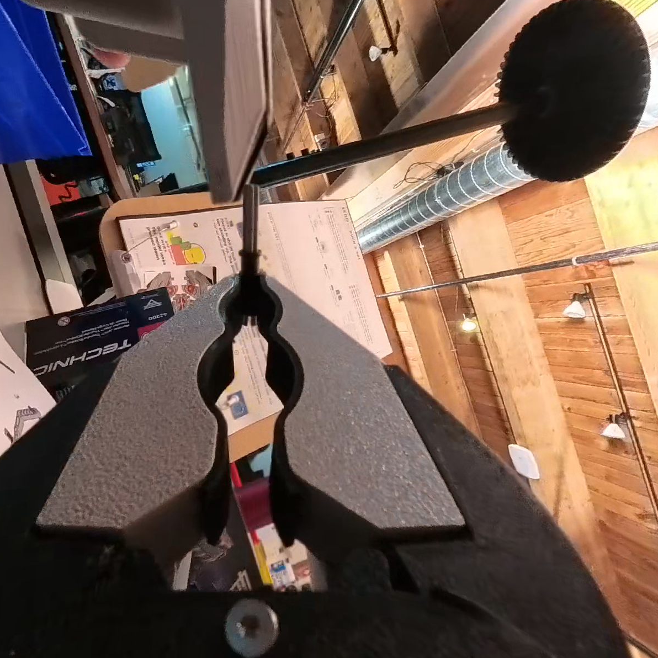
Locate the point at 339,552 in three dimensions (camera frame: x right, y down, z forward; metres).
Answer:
(0.000, 0.035, 0.071)

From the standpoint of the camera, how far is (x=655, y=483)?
3405 mm

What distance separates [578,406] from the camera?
3759 millimetres

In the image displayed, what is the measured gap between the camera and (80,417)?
0.074m

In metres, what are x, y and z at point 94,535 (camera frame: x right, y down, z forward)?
(-0.034, 0.029, 0.058)

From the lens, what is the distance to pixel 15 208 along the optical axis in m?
0.452

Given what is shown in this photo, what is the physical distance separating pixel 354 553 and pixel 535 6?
2527 millimetres

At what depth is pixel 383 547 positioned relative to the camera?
66mm

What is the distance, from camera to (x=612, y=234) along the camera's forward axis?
2624mm

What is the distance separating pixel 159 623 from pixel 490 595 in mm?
41

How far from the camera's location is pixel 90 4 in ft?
0.293

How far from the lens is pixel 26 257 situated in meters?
0.441

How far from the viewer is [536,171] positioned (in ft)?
4.223

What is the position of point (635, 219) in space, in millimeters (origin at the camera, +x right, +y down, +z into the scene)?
(1499, -560, 2586)
